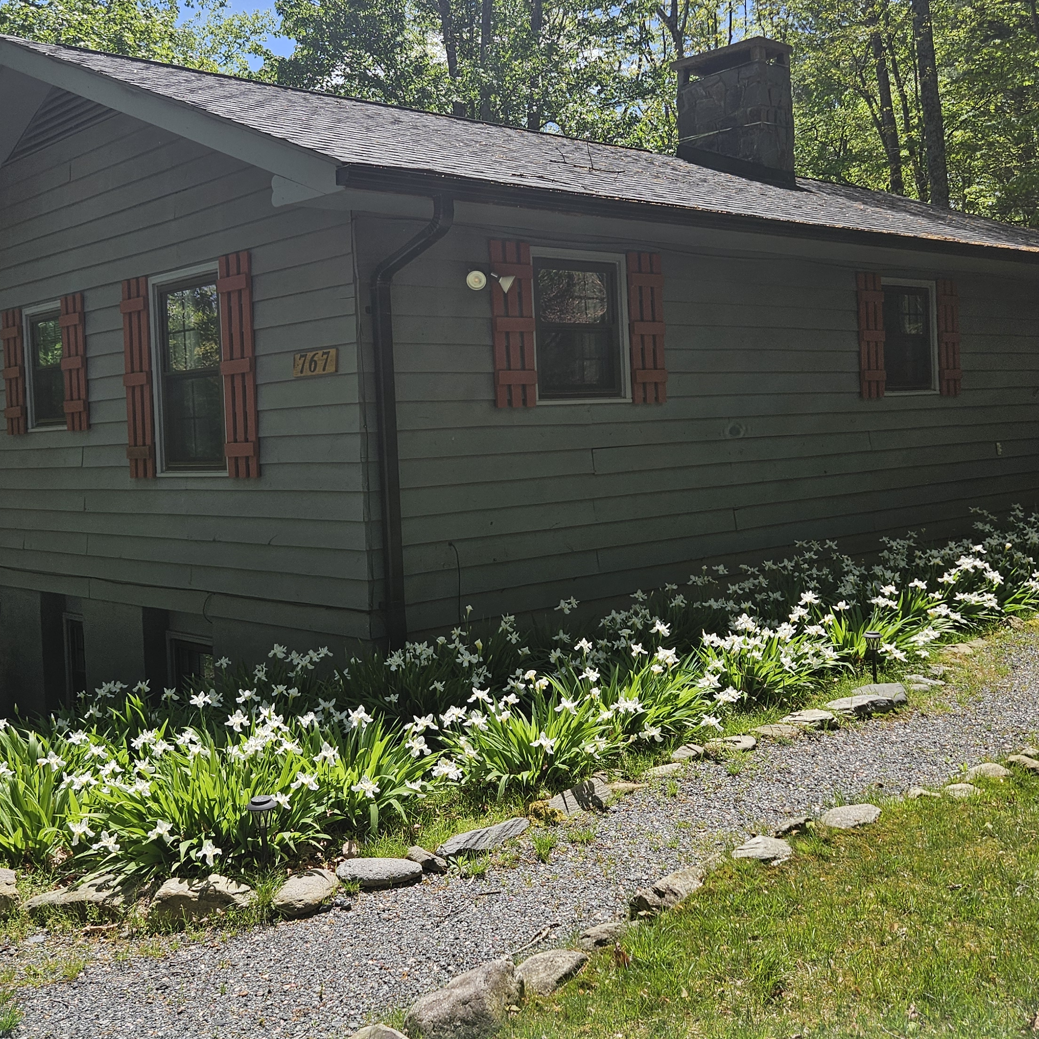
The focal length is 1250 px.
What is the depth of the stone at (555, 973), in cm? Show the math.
Endpoints: (522, 987), (586, 955)
Real size ≈ 20.5 cm
Apparent size = √((586 - 522)² + (987 - 955)²) = 72 px
Distance from the camera = focal length × real size / apparent size = 1250 × 20.5 / 72 = 355.9 cm
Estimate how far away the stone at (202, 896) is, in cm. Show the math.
Endpoints: (151, 902), (253, 893)
Real size ≈ 35.2 cm
Apparent size = √((253 - 151)² + (902 - 893)²) = 102 px
Distance from the camera = focal length × real size / apparent size = 1250 × 35.2 / 102 = 431.4 cm
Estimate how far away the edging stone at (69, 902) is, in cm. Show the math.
Endpoints: (28, 916), (124, 894)
Real size ≈ 34.5 cm
Apparent size = √((124 - 28)² + (916 - 894)²) = 98 px
Distance from the camera = focal length × real size / apparent size = 1250 × 34.5 / 98 = 440.1 cm
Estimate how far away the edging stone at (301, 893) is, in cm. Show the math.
Endpoints: (271, 902), (339, 886)
Real size ≈ 24.1 cm
Apparent size = √((339 - 271)² + (902 - 886)²) = 70 px
Distance from the camera = focal length × real size / apparent size = 1250 × 24.1 / 70 = 430.4 cm
